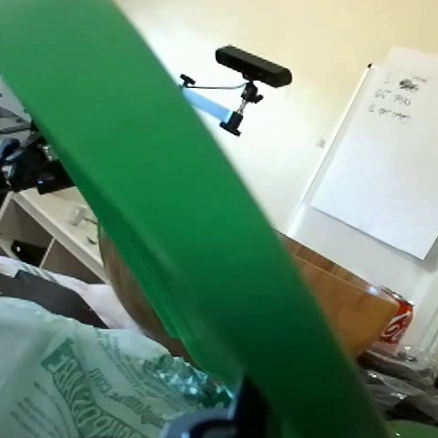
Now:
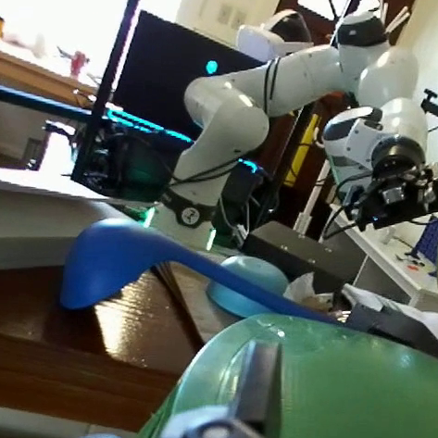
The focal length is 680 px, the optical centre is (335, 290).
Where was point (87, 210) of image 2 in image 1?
out of view
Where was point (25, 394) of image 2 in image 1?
out of view
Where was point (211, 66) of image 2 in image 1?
out of view
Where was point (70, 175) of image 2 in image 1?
out of view
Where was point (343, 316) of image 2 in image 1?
out of view
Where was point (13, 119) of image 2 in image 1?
out of view
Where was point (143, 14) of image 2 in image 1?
out of view
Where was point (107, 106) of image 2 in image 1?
out of view
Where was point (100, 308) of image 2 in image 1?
out of view
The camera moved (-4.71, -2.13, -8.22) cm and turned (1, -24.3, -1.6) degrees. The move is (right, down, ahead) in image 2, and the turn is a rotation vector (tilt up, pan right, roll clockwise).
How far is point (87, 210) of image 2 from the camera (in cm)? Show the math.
Same point in image 1: out of view, so can't triangulate
Depth by eye ≈ 48.9 cm
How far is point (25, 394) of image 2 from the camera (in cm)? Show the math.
Same point in image 1: out of view, so can't triangulate
Depth by eye ≈ 37.9 cm
